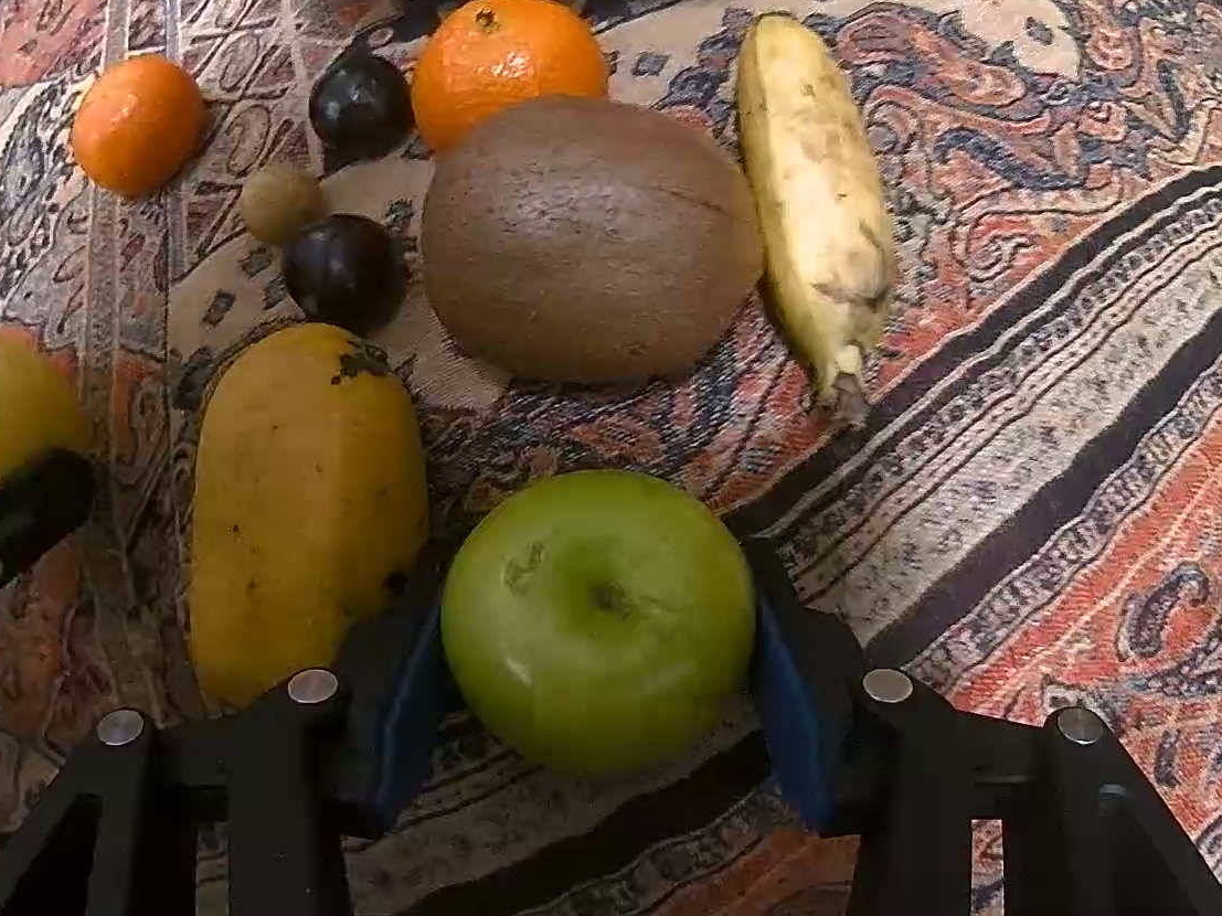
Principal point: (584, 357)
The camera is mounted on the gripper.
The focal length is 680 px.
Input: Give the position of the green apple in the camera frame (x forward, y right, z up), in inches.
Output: (3.3, 0.0, -1.2)
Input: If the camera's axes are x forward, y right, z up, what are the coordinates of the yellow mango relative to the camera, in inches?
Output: (4.1, -1.9, -0.8)
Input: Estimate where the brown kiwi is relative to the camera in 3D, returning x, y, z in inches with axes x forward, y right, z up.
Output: (4.2, -0.1, 0.8)
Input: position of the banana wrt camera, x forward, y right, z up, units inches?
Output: (5.0, 1.7, 1.4)
